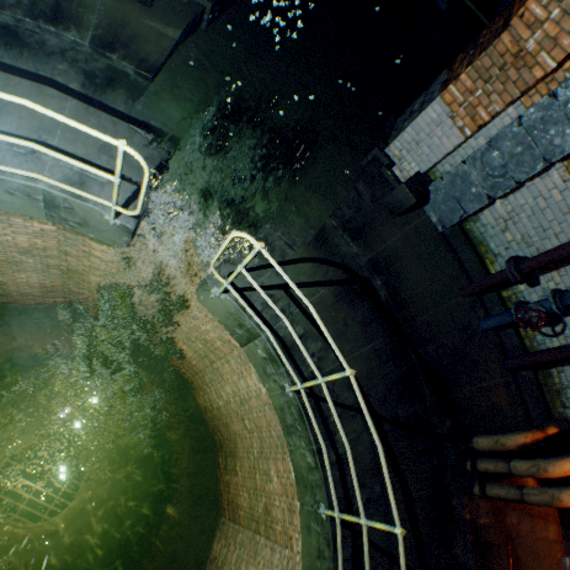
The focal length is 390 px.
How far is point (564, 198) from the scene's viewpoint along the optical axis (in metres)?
4.95

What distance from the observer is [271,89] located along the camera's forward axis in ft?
21.5

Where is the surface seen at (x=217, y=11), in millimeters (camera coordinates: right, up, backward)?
(-981, 3886, -6059)

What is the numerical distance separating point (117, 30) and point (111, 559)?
45.2 feet

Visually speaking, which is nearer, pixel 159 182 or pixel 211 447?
pixel 159 182

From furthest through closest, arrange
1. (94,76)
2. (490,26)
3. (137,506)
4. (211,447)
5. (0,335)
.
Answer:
(137,506)
(0,335)
(211,447)
(490,26)
(94,76)

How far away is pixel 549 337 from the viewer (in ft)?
17.8

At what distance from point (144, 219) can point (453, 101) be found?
4.25 m

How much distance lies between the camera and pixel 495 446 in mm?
4844

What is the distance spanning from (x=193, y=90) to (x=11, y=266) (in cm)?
407

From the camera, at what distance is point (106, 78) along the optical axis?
16.4 feet

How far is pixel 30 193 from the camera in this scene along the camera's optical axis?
4267 millimetres

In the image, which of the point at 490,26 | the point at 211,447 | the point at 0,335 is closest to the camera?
the point at 490,26

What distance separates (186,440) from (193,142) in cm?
873

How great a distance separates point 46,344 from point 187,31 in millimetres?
9304

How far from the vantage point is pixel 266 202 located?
18.7 feet

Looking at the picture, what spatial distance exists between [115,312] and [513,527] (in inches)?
301

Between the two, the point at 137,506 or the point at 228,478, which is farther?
the point at 137,506

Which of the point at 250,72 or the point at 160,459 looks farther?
the point at 160,459

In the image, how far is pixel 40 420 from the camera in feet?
40.9

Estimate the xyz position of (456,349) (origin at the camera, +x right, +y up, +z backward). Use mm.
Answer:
(2531, -975, -5807)

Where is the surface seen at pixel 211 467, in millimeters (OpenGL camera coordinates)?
(-1772, -4387, -9022)

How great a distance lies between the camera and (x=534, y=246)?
17.6 feet
